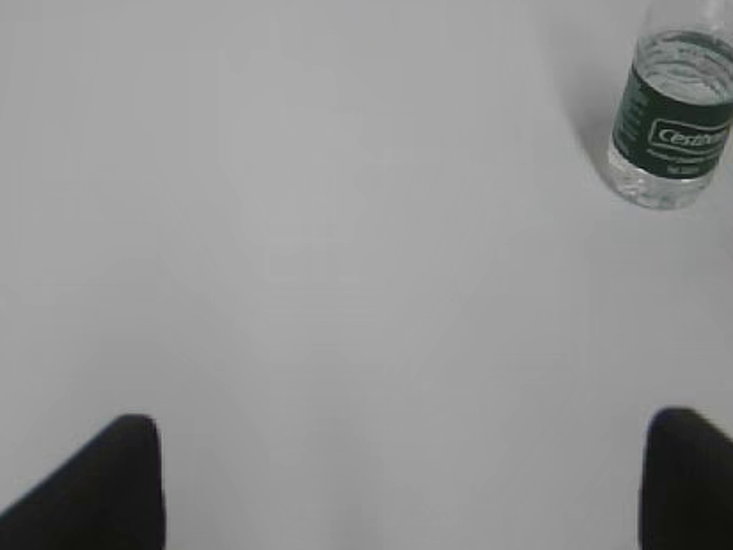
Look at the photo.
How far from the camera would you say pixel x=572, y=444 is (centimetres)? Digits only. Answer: 40
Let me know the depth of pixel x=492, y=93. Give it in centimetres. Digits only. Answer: 56
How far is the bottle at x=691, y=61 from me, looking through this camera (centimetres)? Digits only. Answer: 41
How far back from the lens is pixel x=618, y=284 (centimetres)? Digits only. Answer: 46
